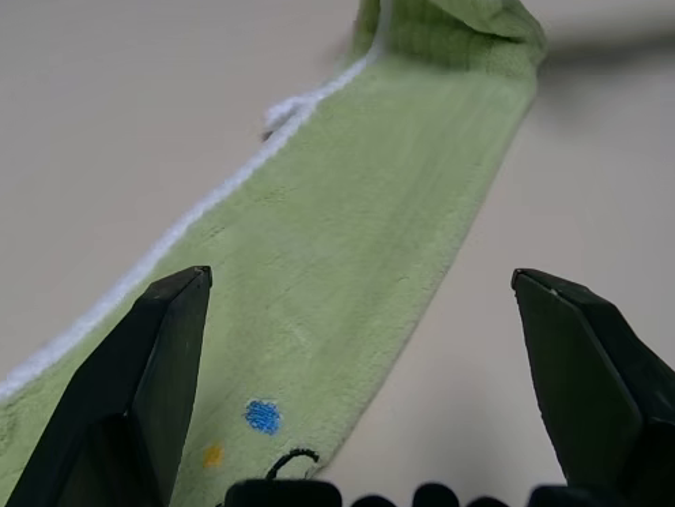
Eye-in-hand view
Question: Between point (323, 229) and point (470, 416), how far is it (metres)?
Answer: It's about 0.100 m.

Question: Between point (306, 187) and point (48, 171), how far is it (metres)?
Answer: It's about 0.161 m.

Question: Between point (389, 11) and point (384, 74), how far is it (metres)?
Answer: It's about 0.038 m.

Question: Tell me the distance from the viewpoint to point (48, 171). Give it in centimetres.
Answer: 30.4 cm.

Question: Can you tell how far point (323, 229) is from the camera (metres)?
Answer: I'd estimate 0.241 m.

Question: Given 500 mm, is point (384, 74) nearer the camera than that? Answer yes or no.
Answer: yes

